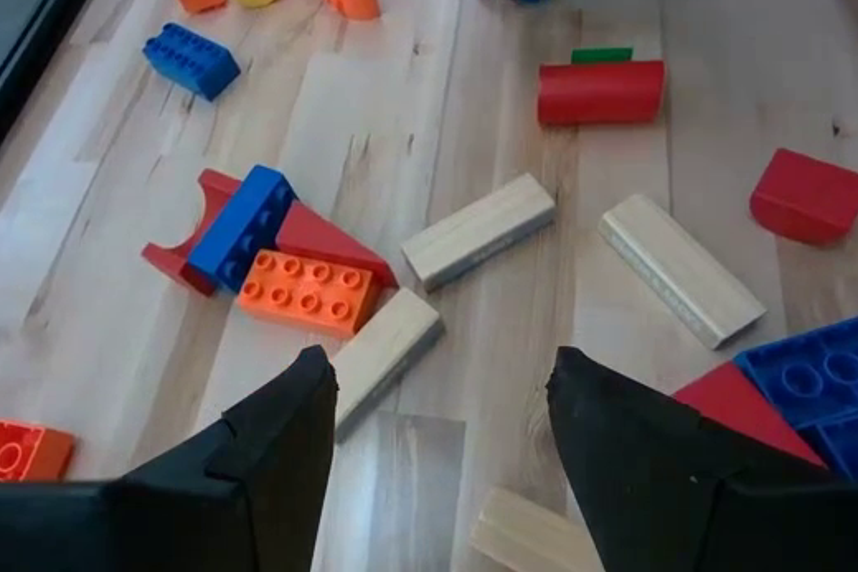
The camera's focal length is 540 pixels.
To be level with the orange block at column 311, row 294, the gripper must still advance 142 mm.
The sideways and vertical offset from the gripper's axis to the red cylinder is 100 mm right and 55 mm up.
The z-distance from the camera to the red block at column 809, row 195 is 229 mm.
In this camera frame, the fingers aim at the red block at column 809, row 195 once they move up.
In the pointing direction, the distance still to close between the jaws and the red cylinder is 194 mm.
To bring the tool in line with the red block at column 809, row 195, nudge it right.
